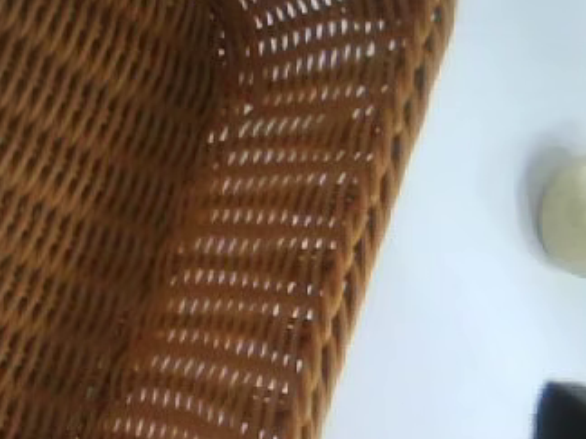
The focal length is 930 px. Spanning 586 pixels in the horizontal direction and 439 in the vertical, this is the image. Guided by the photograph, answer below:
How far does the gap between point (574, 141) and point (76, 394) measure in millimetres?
291

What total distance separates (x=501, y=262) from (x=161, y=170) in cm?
19.6

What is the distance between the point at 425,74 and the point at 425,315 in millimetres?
154

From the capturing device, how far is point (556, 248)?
1.519ft

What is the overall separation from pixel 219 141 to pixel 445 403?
0.577 feet

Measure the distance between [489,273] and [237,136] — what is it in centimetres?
17.0

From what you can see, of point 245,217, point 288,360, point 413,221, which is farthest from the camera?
point 413,221

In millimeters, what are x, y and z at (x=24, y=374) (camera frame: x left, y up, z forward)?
(86, -50, 292)

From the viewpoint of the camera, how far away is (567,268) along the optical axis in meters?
0.47

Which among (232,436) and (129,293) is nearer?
(232,436)

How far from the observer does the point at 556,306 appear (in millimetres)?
472

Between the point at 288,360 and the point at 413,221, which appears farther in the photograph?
the point at 413,221

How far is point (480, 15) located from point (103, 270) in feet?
0.75

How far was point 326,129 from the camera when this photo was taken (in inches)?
12.07

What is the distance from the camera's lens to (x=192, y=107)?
329 millimetres

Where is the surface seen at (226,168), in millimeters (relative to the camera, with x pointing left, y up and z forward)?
(23, 18, 324)

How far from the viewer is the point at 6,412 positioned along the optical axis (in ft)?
0.94

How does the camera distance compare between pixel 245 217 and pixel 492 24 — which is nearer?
pixel 245 217

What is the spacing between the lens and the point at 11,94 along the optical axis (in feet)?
0.95

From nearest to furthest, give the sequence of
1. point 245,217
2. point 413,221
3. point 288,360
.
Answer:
point 288,360
point 245,217
point 413,221

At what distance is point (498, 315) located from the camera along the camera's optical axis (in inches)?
17.63

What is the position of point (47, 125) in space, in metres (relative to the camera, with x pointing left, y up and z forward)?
(0.079, 0.030, 0.297)

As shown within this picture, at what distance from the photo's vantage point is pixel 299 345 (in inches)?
10.75
